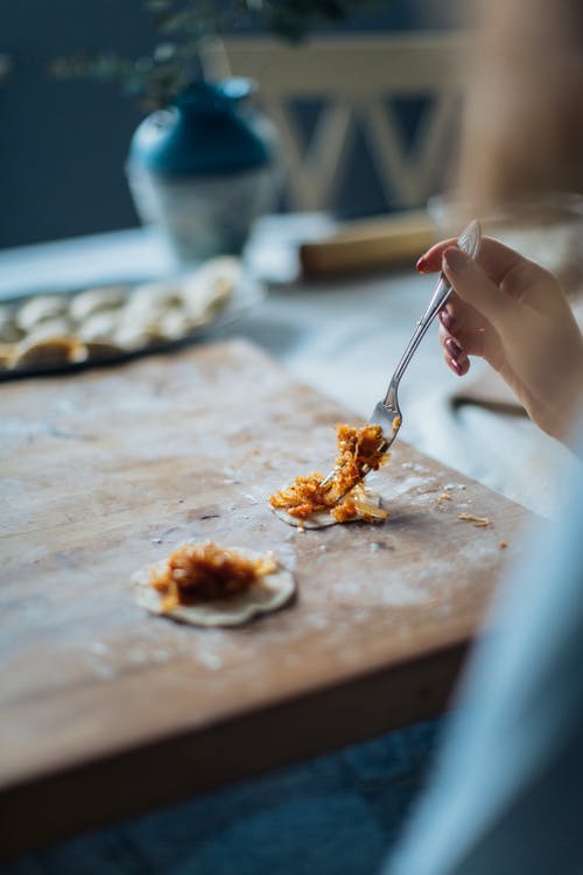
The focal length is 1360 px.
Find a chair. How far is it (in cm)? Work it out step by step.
Position in the image: (358, 110)
Opposite edges: (211, 68), (456, 126)
Size in the image = √((456 - 211)² + (126 - 68)²) = 252 px
Real size ≈ 36.5 cm
Distance from the camera = focal length × real size / size in the image = 1360 × 36.5 / 252 = 197.0 cm
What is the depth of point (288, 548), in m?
0.816
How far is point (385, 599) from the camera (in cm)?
75.7
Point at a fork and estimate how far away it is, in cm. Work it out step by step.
Position in the image: (391, 399)
Opposite edges: (342, 497), (477, 222)
Size in the image = √((477 - 342)² + (497 - 222)²) = 306 px
Real size ≈ 19.9 cm
Distance from the camera = focal length × real size / size in the image = 1360 × 19.9 / 306 = 88.4 cm
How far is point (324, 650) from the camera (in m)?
0.716
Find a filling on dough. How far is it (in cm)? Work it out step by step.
Position in the image: (206, 574)
Opposite edges: (150, 582), (276, 564)
Size in the image = √((276 - 150)² + (582 - 564)²) = 127 px
Real size ≈ 7.2 cm
Distance from the camera = focal length × real size / size in the image = 1360 × 7.2 / 127 = 77.1 cm
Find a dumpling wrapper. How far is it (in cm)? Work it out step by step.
Position in the image: (219, 608)
Opposite edges: (135, 600), (293, 596)
Size in the image = √((293 - 135)² + (600 - 596)²) = 158 px
Real size ≈ 8.8 cm
Distance from the camera = focal length × real size / size in the image = 1360 × 8.8 / 158 = 75.7 cm
